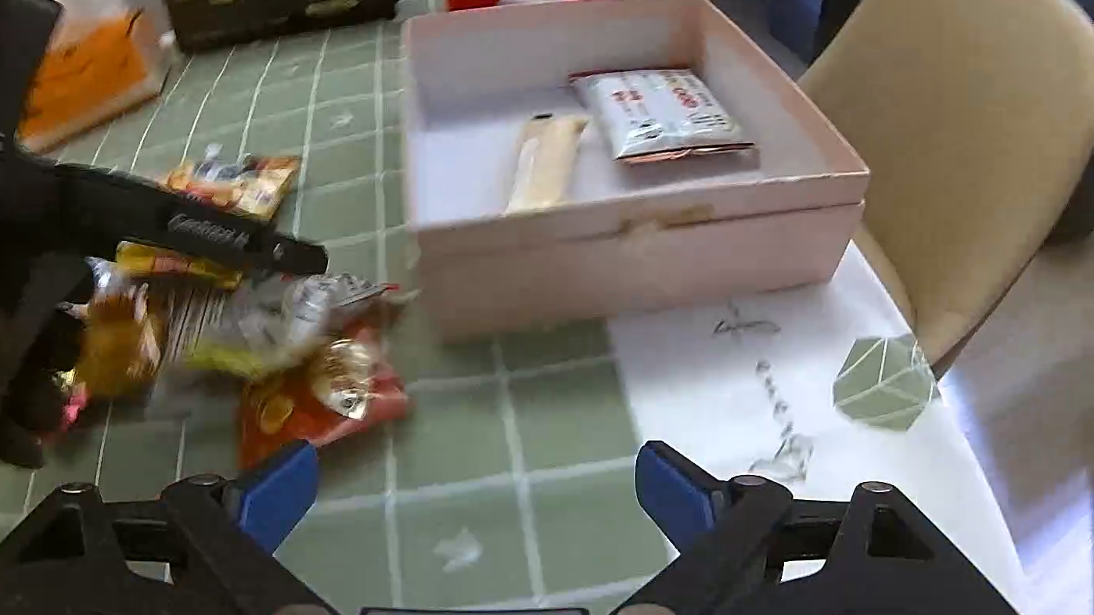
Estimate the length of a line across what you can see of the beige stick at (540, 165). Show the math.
Real size: about 3.1 cm
Endpoints: (517, 159), (572, 174)
Size in the image = sqrt((572 - 517)^2 + (174 - 159)^2) = 57 px
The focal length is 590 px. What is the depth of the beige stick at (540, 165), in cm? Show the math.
Depth = focal length * real size / size in the image = 590 * 3.1 / 57 = 32.1 cm
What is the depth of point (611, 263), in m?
0.222
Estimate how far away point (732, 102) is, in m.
0.312
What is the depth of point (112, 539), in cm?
6.6
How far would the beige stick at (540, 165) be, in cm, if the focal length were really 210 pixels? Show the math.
Depth = focal length * real size / size in the image = 210 * 3.1 / 57 = 11.4 cm
